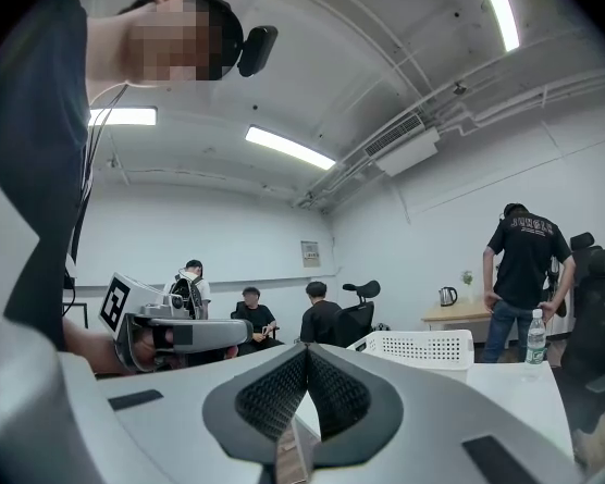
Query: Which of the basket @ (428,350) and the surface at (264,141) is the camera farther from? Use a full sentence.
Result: Ranking the basket @ (428,350) and the surface at (264,141) by depth, the farther comes out as the surface at (264,141).
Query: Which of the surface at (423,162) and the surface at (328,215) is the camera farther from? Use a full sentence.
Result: Ranking the surface at (423,162) and the surface at (328,215) by depth, the farther comes out as the surface at (328,215).
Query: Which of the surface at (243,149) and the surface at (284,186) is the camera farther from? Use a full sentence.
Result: Ranking the surface at (243,149) and the surface at (284,186) by depth, the farther comes out as the surface at (284,186).
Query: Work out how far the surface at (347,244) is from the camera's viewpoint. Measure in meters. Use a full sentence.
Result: The estimated depth of the surface at (347,244) from the camera is 3.65 meters.
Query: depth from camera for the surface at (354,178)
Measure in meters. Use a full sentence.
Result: The photo places the surface at (354,178) at a depth of 3.43 meters.
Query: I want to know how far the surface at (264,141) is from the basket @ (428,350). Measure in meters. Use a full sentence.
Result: The distance of the surface at (264,141) from the basket @ (428,350) is about 2.25 meters.
